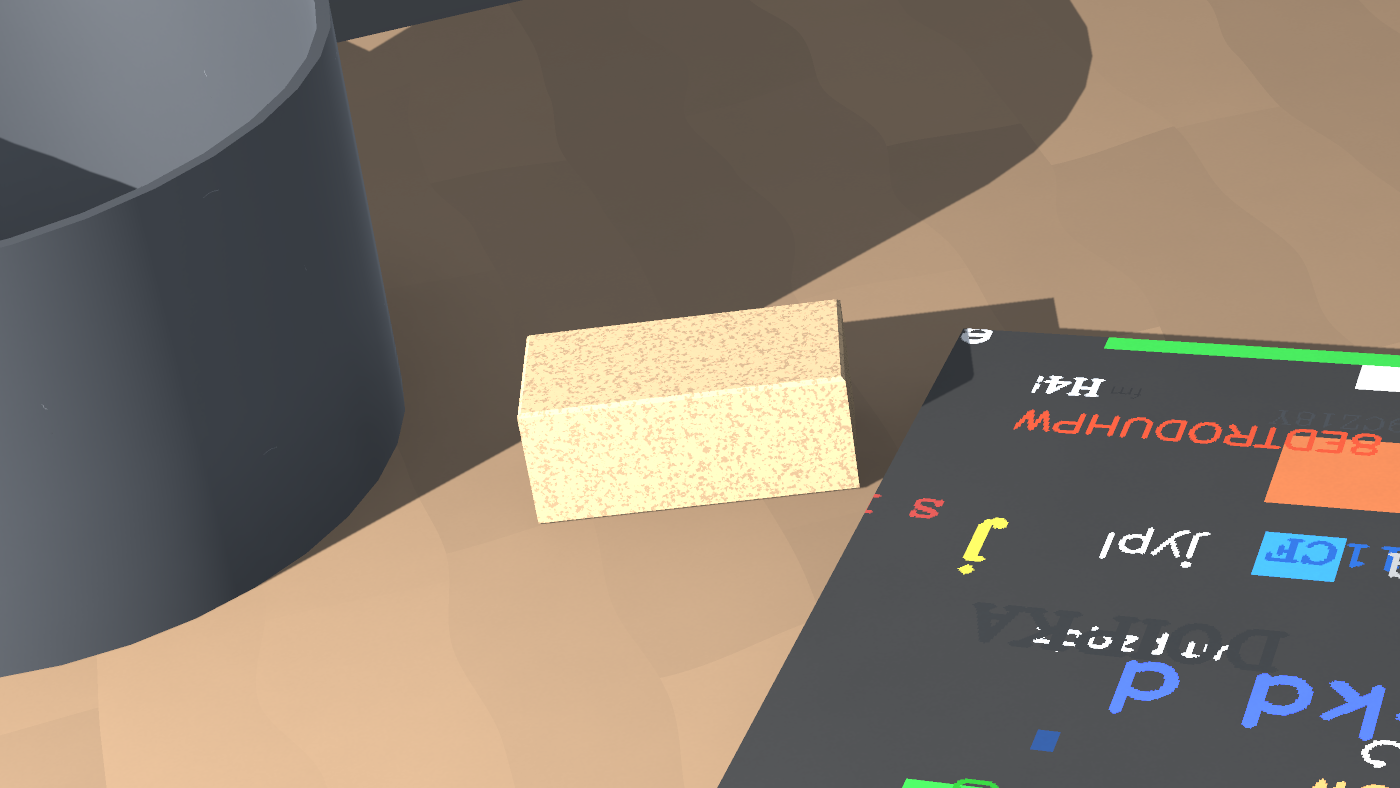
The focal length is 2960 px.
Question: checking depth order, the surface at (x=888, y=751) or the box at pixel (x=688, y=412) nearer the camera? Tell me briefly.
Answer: Should be the surface at (x=888, y=751).

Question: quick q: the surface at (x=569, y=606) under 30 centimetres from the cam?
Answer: No

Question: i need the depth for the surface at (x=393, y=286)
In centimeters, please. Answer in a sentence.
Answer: It's about 72 centimetres away.

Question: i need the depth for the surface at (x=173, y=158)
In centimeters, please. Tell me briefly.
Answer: Somewhere near 72 centimetres.

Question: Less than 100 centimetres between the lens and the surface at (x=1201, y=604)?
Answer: Yes

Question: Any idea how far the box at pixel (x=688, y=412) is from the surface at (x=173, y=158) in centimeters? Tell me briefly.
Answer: Somewhere around 18 centimetres.

